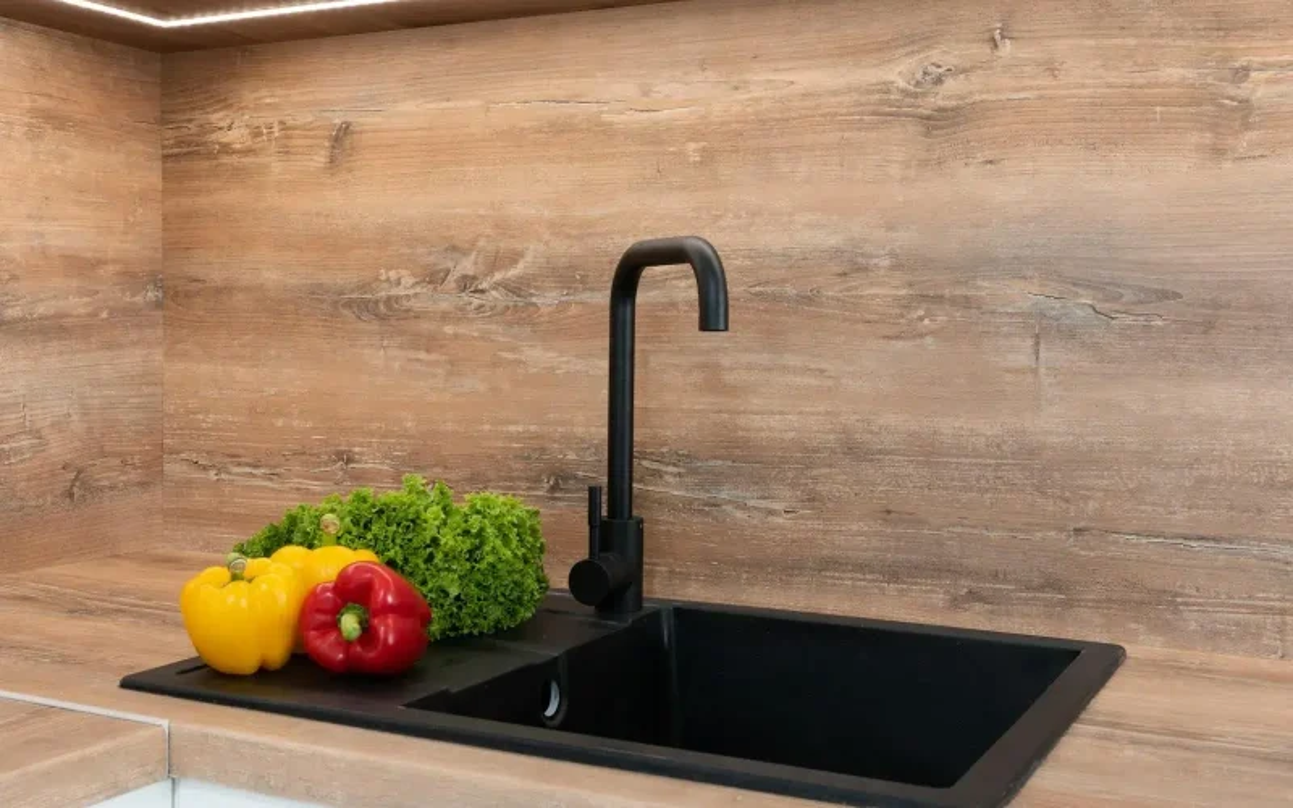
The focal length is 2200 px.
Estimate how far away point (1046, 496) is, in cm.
168.8
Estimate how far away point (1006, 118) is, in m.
1.69
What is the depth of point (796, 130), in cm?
176.0
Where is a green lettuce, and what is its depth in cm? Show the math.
Location: (435, 550)
Edge pixels: (283, 514), (545, 576)
Apparent size = sqrt((545 - 283)**2 + (576 - 514)**2) = 269 px
Physical size ~ 20.3 cm
Depth = focal length * physical size / apparent size = 2200 * 20.3 / 269 = 166.0 cm
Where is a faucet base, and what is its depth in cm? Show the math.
Location: (629, 556)
Edge pixels: (623, 519), (623, 613)
Apparent size = 613 - 519 = 94 px
Physical size ~ 7.5 cm
Depth = focal length * physical size / apparent size = 2200 * 7.5 / 94 = 175.5 cm
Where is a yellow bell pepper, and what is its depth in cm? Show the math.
Location: (243, 614)
Edge pixels: (189, 637), (304, 589)
Apparent size = sqrt((304 - 189)**2 + (637 - 589)**2) = 125 px
Physical size ~ 8.7 cm
Depth = focal length * physical size / apparent size = 2200 * 8.7 / 125 = 153.1 cm
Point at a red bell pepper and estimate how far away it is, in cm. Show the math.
Location: (366, 621)
Edge pixels: (301, 622), (430, 621)
Apparent size = sqrt((430 - 301)**2 + (622 - 621)**2) = 129 px
Physical size ~ 9.1 cm
Depth = focal length * physical size / apparent size = 2200 * 9.1 / 129 = 155.2 cm
